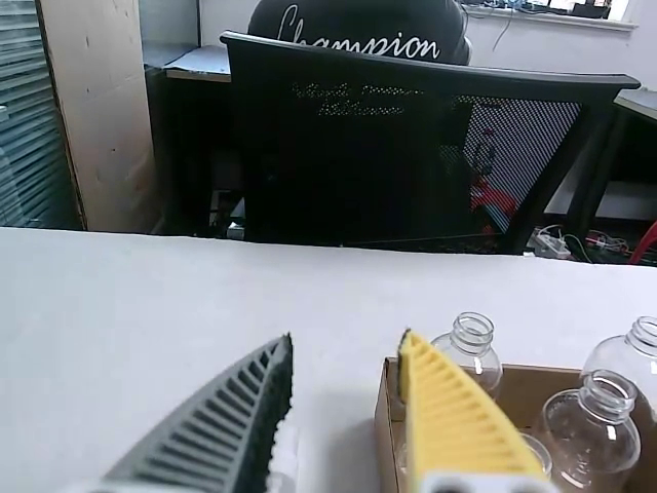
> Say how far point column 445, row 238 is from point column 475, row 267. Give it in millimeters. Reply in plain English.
I'd say 202 millimetres.
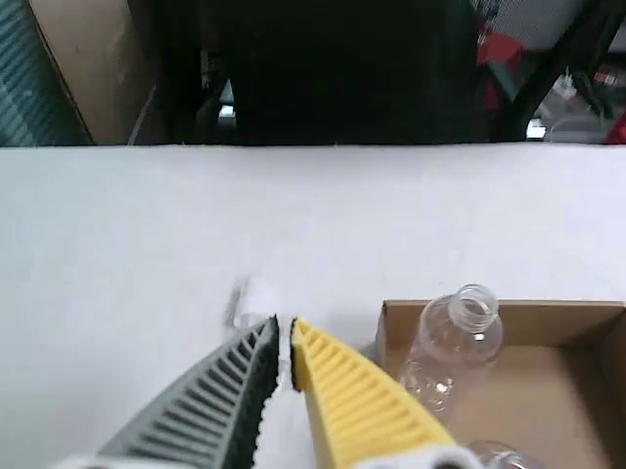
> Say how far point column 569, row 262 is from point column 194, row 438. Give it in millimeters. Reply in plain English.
I'd say 377 millimetres.
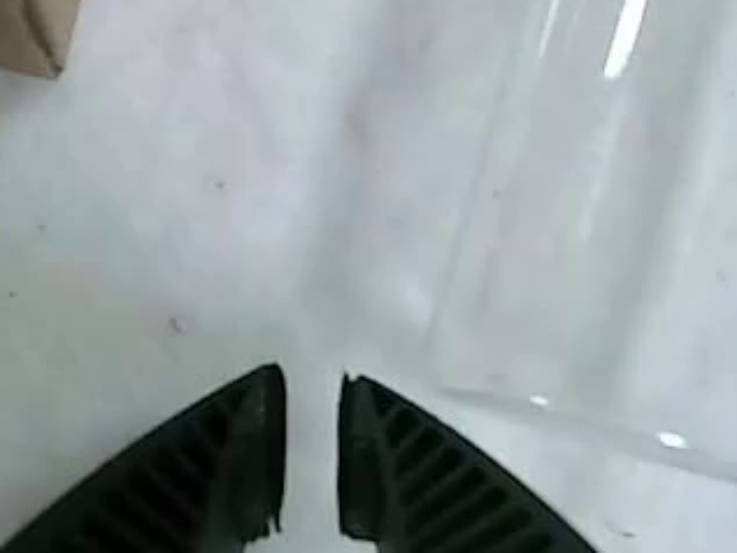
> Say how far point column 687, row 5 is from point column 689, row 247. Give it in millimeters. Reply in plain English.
I'd say 39 millimetres.
